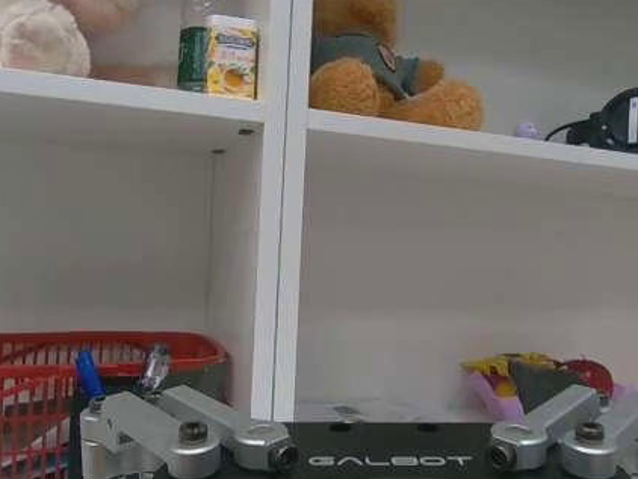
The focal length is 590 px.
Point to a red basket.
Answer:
(47, 404)

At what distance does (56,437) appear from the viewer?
506mm

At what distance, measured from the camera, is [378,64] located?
25.92 inches

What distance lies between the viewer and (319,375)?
0.774 m

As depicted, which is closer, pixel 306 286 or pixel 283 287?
pixel 283 287

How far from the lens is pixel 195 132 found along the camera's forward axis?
1.851 ft

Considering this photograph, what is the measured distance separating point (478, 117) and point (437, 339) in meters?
0.347

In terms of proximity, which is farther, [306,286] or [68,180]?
[306,286]

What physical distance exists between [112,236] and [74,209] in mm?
50

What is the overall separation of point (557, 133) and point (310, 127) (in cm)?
54.3

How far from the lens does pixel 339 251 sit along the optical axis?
0.780 meters

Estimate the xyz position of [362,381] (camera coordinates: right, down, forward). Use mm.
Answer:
(58, 191, 795)

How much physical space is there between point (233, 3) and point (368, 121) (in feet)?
0.638

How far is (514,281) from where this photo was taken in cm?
87.7

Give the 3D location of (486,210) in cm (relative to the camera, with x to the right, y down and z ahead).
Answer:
(24.4, -4.2, 85.6)

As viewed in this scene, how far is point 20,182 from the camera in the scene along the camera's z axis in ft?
2.134

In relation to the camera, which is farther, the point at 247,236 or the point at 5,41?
the point at 247,236

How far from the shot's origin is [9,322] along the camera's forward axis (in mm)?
650
